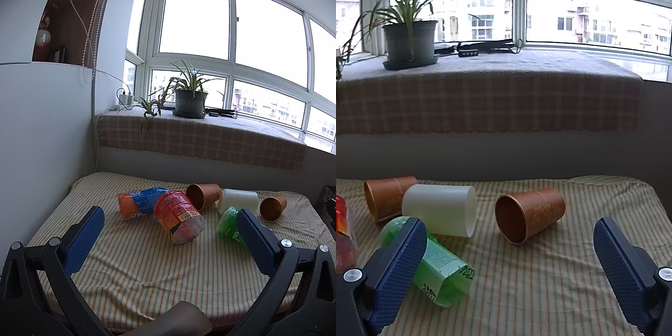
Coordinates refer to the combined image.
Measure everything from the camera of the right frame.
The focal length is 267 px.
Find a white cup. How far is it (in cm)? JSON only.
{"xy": [440, 211], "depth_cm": 33.9}
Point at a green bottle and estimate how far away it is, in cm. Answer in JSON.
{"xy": [440, 269], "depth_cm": 24.8}
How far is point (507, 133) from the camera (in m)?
0.576
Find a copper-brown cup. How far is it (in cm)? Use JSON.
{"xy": [529, 215], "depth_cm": 33.3}
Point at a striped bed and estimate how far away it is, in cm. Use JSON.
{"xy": [550, 334], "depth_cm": 23.2}
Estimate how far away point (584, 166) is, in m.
0.614
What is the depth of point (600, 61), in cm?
68.5
